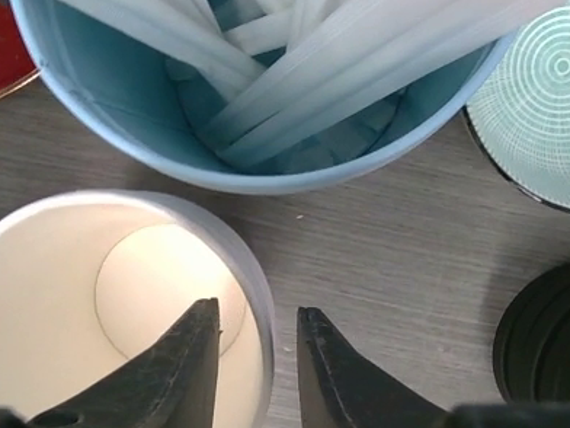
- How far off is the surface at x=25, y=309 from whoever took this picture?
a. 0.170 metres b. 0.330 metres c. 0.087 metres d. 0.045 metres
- a.
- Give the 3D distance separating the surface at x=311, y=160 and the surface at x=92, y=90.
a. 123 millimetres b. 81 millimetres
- a.
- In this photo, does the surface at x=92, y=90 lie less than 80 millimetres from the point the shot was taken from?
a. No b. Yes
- a.
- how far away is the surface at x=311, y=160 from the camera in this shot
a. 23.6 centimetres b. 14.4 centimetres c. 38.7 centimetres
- a.
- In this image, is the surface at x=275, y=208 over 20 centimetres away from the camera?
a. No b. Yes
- b.
